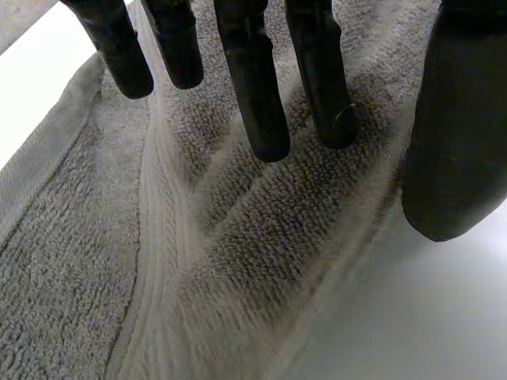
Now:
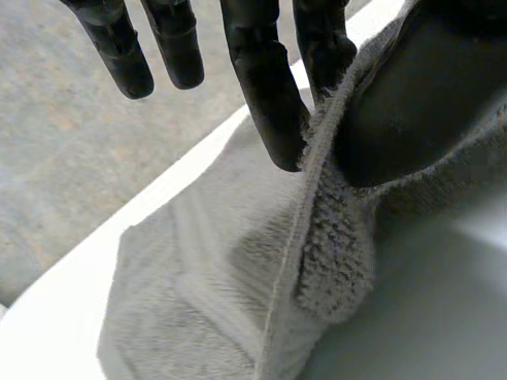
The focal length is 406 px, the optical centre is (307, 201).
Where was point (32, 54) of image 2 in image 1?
out of view
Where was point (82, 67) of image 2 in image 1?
out of view
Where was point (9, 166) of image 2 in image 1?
out of view
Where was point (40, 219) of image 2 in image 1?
out of view
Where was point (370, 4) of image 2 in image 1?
out of view
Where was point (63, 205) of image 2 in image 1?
out of view
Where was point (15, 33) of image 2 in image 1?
out of view
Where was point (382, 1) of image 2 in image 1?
out of view
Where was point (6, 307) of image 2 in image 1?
out of view
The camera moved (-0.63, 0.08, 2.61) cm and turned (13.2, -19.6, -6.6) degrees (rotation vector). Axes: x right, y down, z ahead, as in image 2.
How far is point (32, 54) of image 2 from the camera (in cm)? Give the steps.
In image 1: out of view, so can't triangulate
Estimated depth ≈ 54.3 cm
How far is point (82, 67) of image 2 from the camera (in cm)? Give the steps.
In image 1: out of view, so can't triangulate
Estimated depth ≈ 56.8 cm
